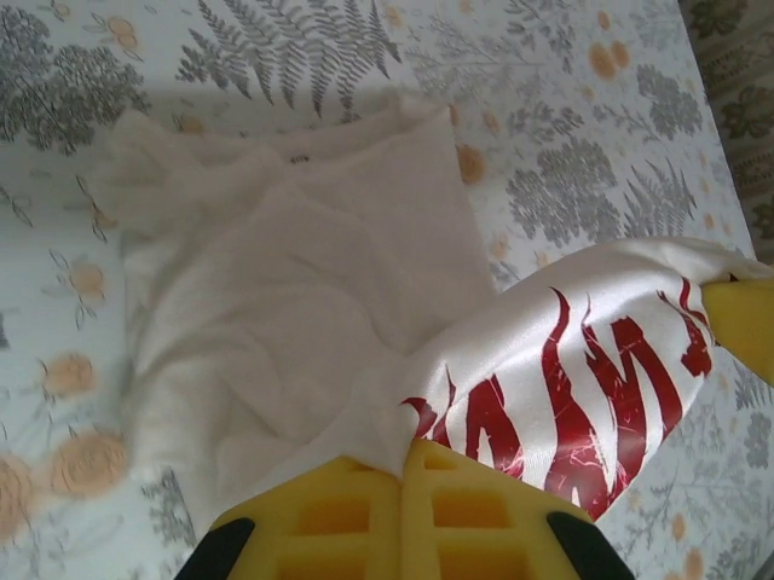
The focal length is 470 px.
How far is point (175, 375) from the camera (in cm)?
22.7
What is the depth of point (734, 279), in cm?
17.3
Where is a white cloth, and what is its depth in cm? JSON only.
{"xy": [312, 295], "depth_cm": 27.1}
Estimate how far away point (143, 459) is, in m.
0.21
